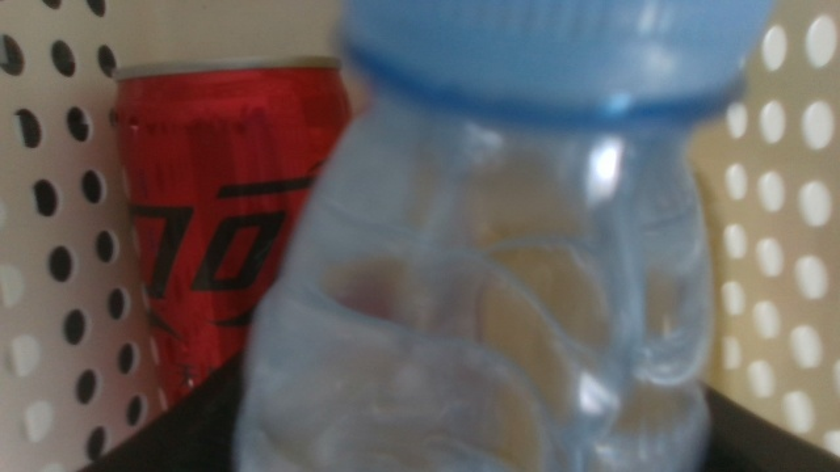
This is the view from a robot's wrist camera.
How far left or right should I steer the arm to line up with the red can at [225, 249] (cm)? Something like 5.9 centimeters to the left.
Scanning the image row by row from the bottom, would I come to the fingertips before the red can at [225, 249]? Yes.
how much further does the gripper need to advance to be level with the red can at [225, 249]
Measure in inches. Approx. 2.2 inches.
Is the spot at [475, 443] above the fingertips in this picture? No.
